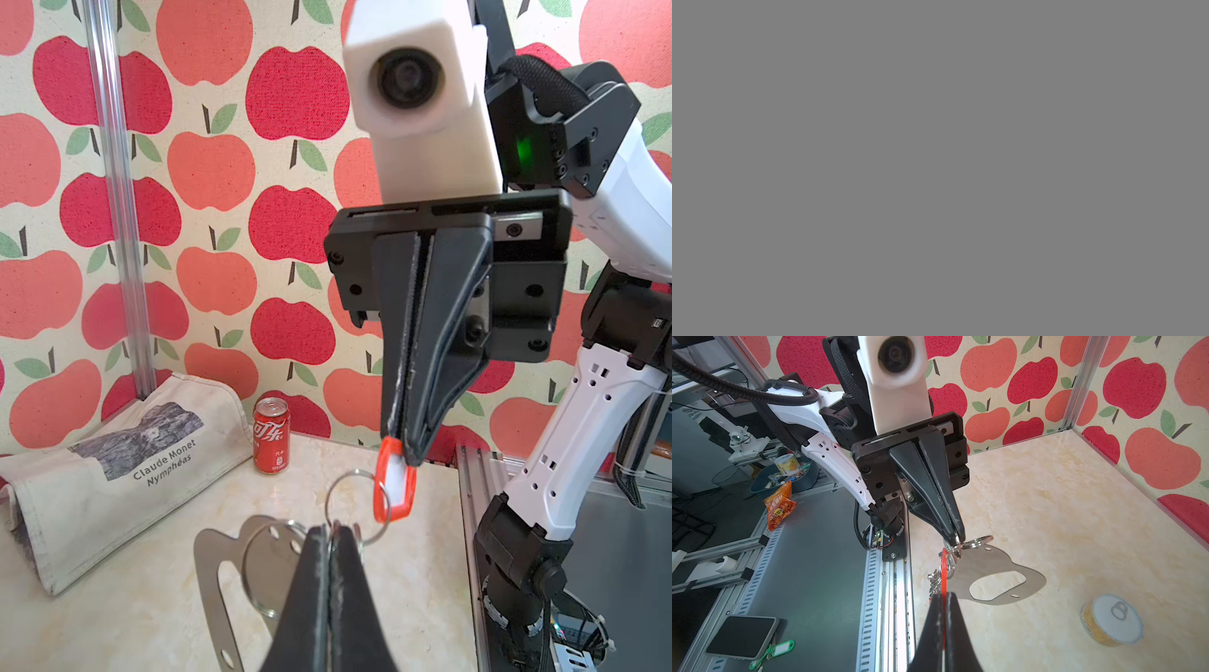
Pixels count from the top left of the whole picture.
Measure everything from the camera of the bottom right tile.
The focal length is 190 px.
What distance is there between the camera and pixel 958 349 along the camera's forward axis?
1.878 ft

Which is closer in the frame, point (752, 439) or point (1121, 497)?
point (1121, 497)

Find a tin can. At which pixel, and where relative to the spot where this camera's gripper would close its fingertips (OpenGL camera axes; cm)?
(1112, 619), offset (30.7, -16.0, -24.7)

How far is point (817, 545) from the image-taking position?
0.617 meters

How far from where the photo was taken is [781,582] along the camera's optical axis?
55.6 cm

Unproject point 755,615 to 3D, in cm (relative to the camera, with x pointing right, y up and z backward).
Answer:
(-50.9, -30.2, -51.0)

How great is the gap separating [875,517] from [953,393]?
47.3cm

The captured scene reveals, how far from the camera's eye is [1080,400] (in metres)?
0.733

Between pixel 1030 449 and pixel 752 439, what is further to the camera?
pixel 752 439

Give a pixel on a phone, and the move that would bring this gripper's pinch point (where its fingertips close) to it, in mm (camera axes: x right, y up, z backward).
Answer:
[741, 635], offset (-495, -272, -369)

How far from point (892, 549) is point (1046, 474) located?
0.557 m

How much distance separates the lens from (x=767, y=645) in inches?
17.82

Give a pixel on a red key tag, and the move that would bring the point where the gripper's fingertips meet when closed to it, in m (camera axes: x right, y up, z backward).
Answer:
[943, 568], offset (0.002, 0.011, -0.016)

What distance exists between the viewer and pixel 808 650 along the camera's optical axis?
44.0 cm

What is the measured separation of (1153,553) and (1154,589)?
3.43 inches

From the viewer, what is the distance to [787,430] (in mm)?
368

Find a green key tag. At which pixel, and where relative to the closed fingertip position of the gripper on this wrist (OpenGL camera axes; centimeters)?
(781, 646), offset (-38.4, -28.6, -35.3)

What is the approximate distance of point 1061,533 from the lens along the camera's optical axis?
0.516 metres

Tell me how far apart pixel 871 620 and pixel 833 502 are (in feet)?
1.487

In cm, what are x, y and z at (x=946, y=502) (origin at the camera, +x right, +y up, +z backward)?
(0.3, -0.4, -12.6)

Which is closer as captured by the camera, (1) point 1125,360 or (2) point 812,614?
(2) point 812,614
